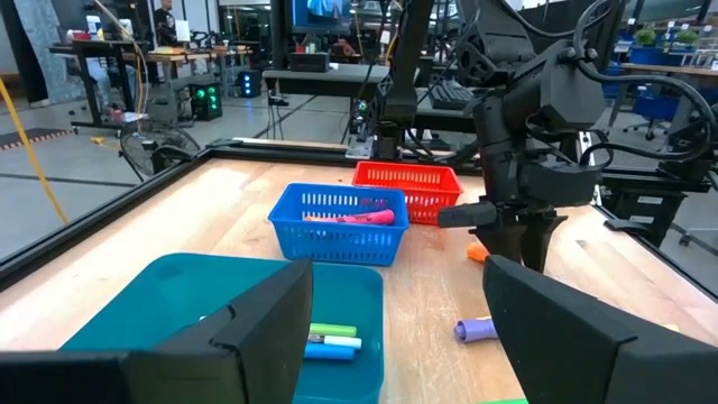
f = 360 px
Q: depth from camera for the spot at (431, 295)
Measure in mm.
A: around 373 mm
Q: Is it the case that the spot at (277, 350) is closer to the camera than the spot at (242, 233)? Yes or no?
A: yes
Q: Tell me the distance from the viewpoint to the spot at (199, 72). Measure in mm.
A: around 4096 mm
